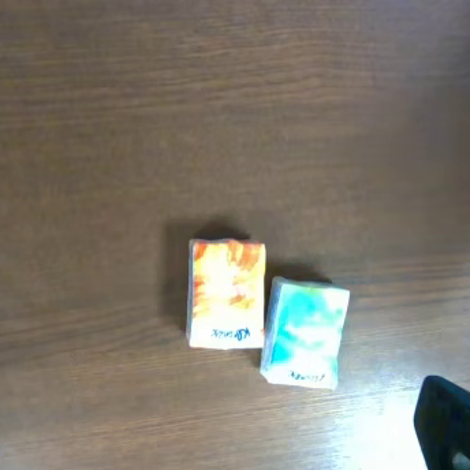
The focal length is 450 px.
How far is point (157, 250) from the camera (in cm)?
33.3
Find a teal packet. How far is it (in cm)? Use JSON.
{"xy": [308, 305], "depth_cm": 31.3}
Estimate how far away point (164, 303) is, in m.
0.335
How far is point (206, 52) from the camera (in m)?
0.330
